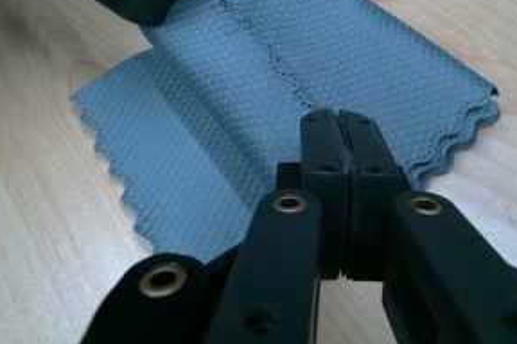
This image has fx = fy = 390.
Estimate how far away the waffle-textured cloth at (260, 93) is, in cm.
14.8
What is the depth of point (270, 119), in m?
0.111
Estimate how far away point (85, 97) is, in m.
0.162
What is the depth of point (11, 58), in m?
0.184
